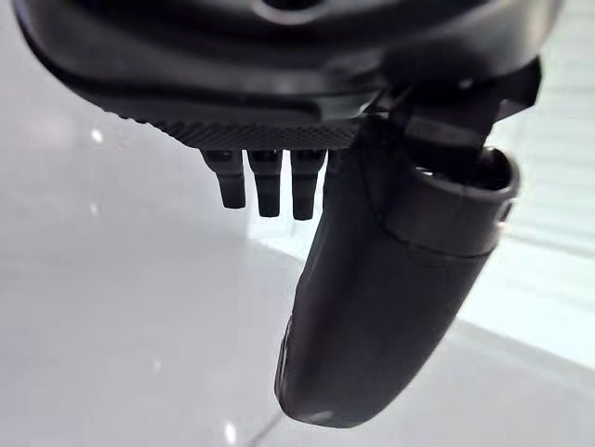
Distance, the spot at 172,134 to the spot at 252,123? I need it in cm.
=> 2.8 cm
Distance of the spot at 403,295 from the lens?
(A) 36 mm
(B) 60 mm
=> B
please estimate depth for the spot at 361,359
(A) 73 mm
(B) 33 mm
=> A
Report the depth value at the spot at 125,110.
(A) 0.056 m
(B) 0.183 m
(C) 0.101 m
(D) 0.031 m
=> A
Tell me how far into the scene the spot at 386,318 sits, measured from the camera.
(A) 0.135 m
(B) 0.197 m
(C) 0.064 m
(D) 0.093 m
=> C
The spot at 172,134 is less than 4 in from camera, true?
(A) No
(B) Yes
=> B
